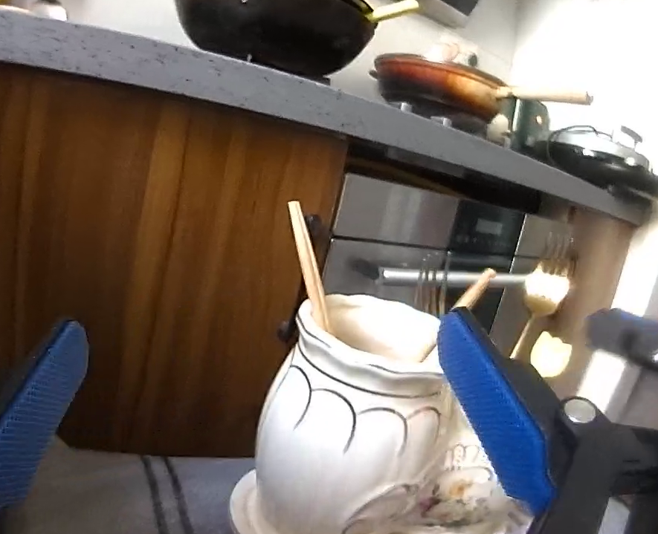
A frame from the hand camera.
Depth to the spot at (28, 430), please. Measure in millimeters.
around 74 mm
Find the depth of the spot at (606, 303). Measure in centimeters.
around 111.2 cm
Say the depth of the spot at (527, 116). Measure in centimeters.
around 122.1 cm
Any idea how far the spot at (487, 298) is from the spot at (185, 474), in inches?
around 23.7 in
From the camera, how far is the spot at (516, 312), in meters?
around 0.809 m
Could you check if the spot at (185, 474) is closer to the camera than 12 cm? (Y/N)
N
